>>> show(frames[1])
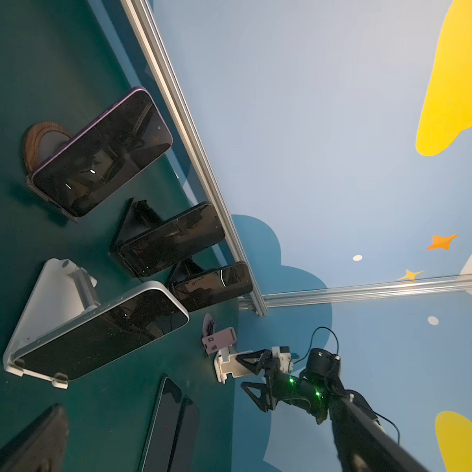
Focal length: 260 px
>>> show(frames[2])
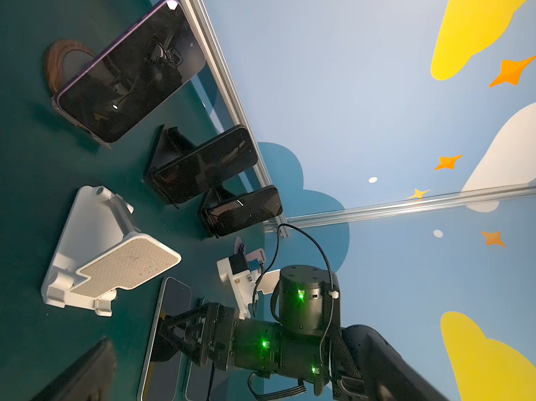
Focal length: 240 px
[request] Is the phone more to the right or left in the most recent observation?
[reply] left
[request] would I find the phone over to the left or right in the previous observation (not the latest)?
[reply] left
